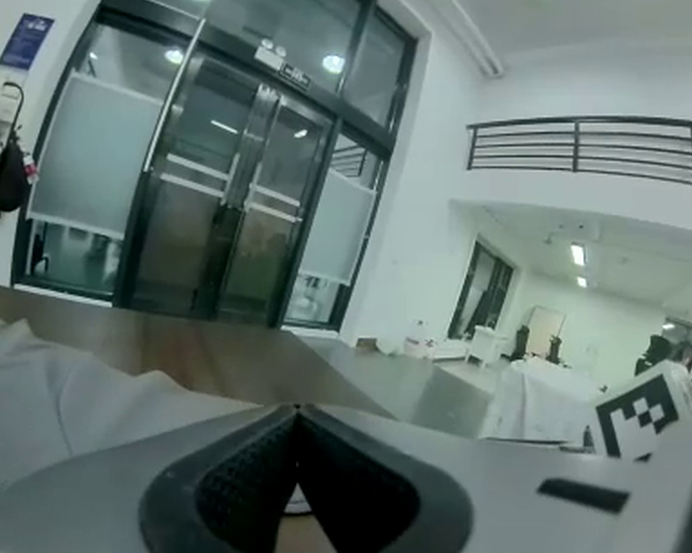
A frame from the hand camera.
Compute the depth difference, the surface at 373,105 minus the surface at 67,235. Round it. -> around 1.7 m
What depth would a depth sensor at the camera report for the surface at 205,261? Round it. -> around 2.3 m
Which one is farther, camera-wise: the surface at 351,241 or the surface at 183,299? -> the surface at 351,241
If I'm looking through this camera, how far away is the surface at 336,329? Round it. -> around 3.5 m
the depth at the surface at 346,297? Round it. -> around 3.5 m
